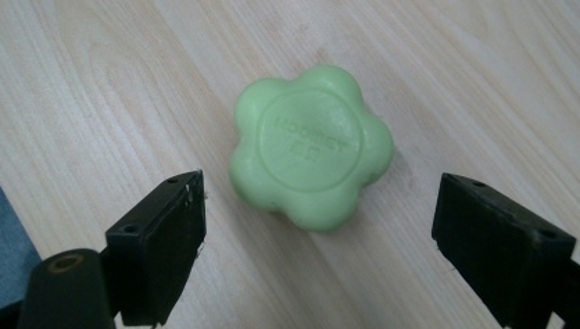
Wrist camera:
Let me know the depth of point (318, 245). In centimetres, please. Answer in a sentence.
It's about 14.0 centimeters away.
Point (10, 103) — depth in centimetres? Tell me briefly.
Close to 14.4 centimeters.
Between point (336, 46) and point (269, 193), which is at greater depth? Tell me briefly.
point (336, 46)
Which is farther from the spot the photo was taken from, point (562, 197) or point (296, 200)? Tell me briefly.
Point (562, 197).
